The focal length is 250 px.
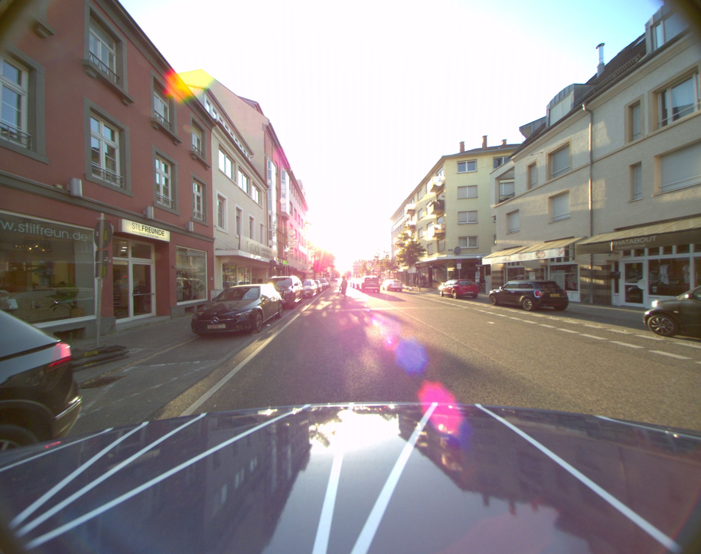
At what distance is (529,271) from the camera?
1714 centimetres

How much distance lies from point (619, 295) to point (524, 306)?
188 inches

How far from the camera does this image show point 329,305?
49.1 feet

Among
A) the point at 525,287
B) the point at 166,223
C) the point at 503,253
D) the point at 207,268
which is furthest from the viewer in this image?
the point at 503,253

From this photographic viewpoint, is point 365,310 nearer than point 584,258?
Yes

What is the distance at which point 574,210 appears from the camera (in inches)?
541

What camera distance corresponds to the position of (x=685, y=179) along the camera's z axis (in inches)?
374

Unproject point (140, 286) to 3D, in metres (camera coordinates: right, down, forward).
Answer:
(-9.68, 0.31, 11.26)

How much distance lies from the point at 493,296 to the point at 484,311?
2.44m

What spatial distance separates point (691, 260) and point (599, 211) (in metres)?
4.13

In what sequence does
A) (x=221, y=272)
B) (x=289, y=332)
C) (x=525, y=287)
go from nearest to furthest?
(x=289, y=332) < (x=525, y=287) < (x=221, y=272)

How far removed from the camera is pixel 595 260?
12.6 metres

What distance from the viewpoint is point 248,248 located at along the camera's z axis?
1485cm

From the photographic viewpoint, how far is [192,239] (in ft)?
36.9

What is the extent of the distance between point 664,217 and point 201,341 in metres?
17.8

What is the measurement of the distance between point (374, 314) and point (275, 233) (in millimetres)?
16925

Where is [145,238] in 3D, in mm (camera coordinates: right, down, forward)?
(-7016, -1396, 8382)

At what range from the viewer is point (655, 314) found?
646cm

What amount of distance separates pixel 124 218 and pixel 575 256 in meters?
20.6

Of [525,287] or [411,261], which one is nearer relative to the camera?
[525,287]

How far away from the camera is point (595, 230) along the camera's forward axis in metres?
12.6

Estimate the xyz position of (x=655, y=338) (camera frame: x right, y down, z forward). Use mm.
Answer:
(8072, 1564, 6551)

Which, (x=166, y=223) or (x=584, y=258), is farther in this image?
(x=584, y=258)
